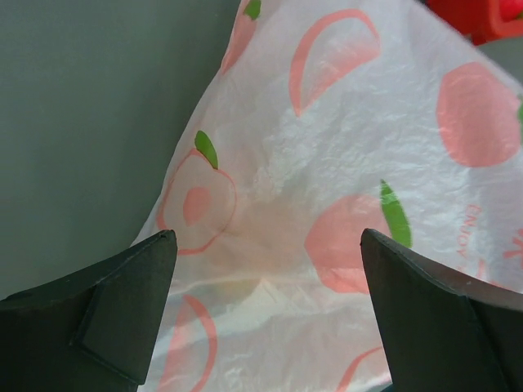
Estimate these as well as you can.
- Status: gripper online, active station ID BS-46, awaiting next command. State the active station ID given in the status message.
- BS-46
- Compared with the jaws, is the printed plastic bag at (343, 163) on the left or the right? Reply in plain English.
- With respect to the fingers, the printed plastic bag at (343, 163) is located on the right.
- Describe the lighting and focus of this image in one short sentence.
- The image is dimly lit and somewhat soft, with blur toward the edges.
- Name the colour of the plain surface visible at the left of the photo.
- Dark grey-green
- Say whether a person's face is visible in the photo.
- No, no face is visible.
- If I'm looking through this camera, how far away is the printed plastic bag at (343, 163)? Reply in plain English.
- The distance from the camera to the printed plastic bag at (343, 163) is 0.187 metres.
